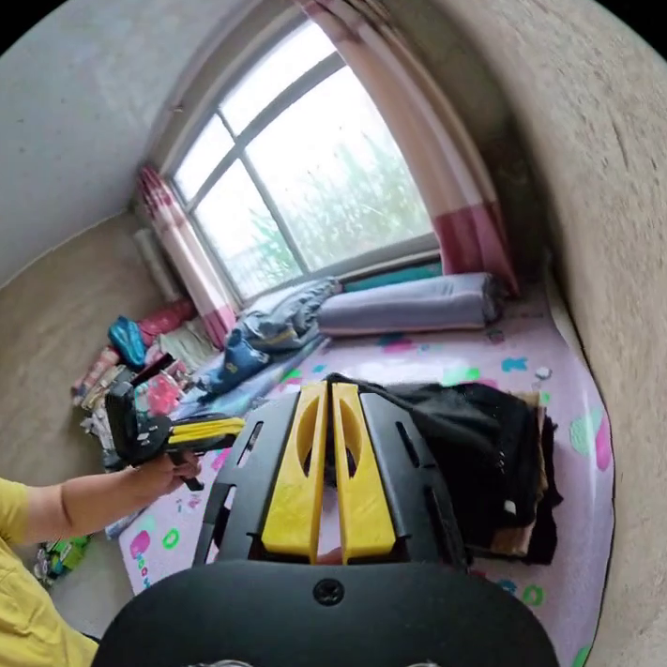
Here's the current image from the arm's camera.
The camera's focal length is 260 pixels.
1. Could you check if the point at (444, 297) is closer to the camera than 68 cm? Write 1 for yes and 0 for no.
0
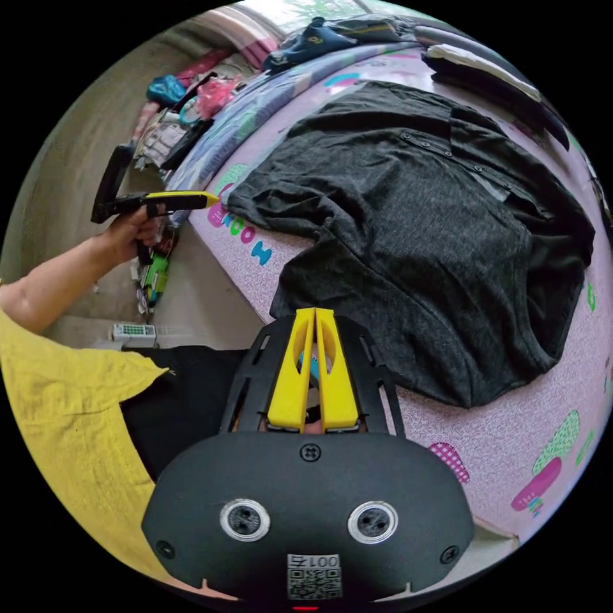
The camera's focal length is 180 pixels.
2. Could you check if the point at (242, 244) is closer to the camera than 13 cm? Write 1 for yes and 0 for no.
0
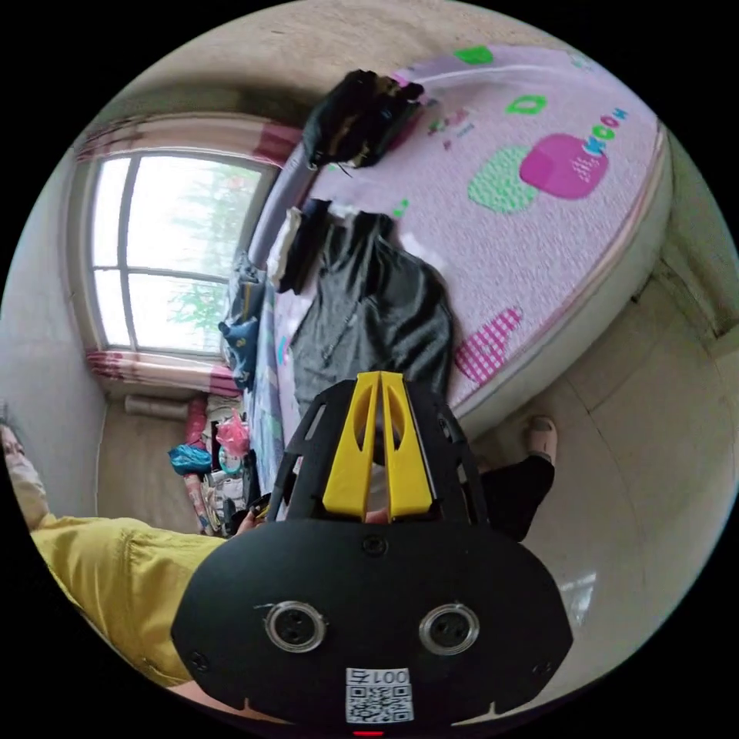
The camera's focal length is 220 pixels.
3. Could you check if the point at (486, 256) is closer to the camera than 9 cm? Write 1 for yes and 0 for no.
0
